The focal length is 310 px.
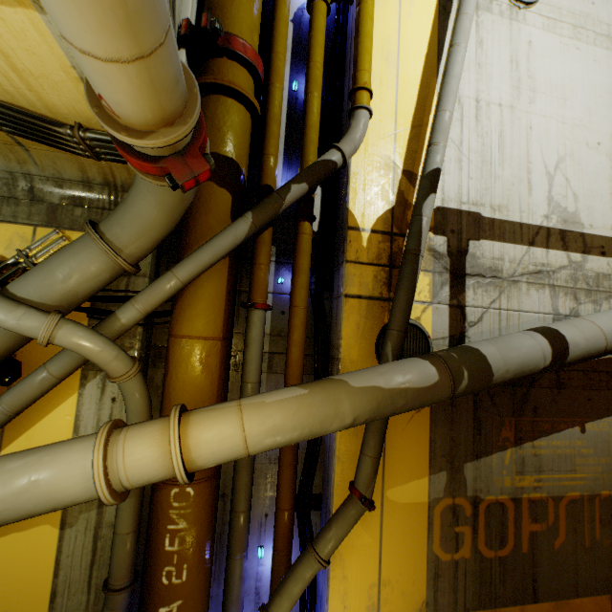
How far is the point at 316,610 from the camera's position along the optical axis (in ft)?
13.3

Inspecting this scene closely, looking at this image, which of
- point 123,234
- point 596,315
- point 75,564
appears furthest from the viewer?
point 596,315

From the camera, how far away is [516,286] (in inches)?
183

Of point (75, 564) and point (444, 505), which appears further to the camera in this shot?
point (444, 505)

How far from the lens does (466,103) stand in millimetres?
4777

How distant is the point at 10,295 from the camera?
2.70 metres

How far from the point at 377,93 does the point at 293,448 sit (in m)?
5.08

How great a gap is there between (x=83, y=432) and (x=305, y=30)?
21.0 feet

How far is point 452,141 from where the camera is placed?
466 centimetres

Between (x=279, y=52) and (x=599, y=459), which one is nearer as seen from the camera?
(x=279, y=52)

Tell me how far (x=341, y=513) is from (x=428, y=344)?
2.34 m

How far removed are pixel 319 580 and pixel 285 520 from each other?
112cm

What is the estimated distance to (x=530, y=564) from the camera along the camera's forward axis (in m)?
4.29

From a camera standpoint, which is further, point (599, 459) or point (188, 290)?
point (599, 459)

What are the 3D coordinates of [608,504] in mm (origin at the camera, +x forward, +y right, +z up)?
(4641, 4590, -3009)

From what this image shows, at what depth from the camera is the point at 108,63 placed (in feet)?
4.56

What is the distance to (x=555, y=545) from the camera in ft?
14.4

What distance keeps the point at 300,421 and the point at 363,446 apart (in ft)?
4.61

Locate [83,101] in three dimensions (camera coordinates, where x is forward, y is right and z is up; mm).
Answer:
(2434, -1768, 1624)

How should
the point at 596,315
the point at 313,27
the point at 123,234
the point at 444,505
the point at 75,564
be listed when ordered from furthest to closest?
the point at 313,27, the point at 444,505, the point at 596,315, the point at 75,564, the point at 123,234

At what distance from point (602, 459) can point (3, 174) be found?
883 centimetres

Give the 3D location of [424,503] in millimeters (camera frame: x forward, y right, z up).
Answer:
(4055, 1565, -2617)

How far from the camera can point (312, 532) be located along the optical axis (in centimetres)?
413
